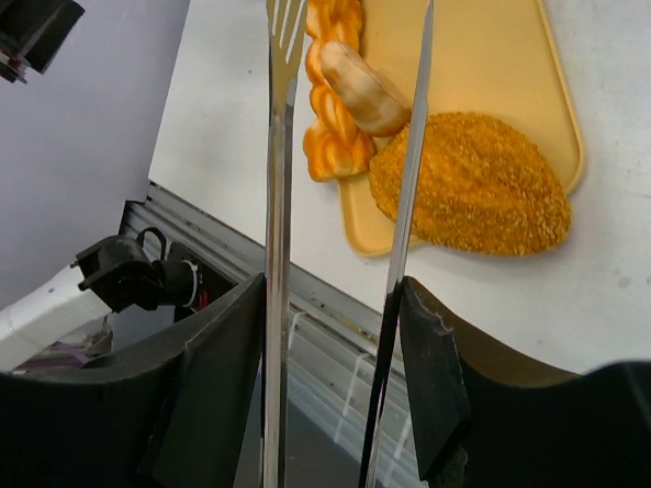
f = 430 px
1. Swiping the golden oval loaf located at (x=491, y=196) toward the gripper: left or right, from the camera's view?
Left
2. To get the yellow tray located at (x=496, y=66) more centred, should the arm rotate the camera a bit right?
Yes
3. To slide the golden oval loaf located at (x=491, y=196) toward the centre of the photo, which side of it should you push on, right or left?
Right
